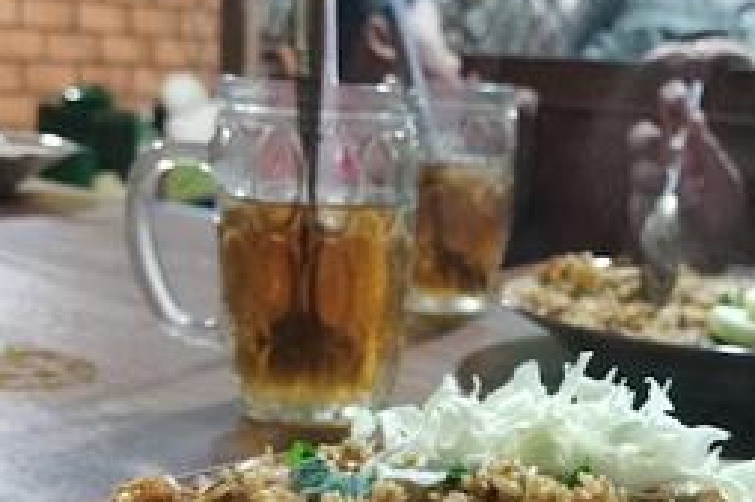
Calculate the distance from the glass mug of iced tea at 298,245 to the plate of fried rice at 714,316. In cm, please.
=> 19.2cm
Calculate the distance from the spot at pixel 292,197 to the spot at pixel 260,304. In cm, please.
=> 4.6cm
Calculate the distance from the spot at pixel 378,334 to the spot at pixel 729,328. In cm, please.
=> 15.9cm
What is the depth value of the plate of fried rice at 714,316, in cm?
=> 89.5cm
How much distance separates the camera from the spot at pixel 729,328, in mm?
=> 884mm
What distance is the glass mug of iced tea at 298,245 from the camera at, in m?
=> 0.825m
